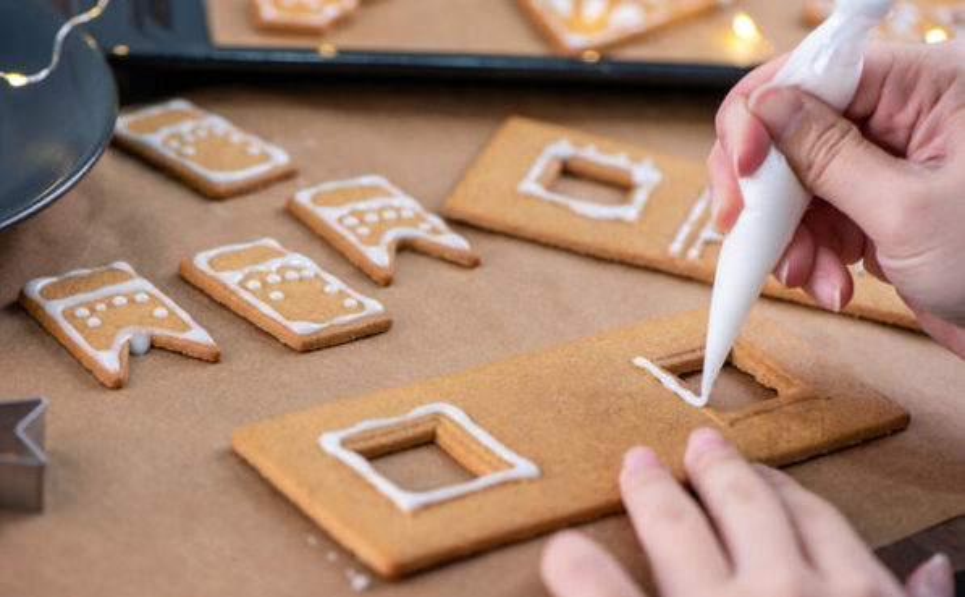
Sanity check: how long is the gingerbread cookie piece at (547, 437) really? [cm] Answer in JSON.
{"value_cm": 19.0}
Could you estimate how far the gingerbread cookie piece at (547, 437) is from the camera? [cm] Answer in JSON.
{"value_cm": 57.7}
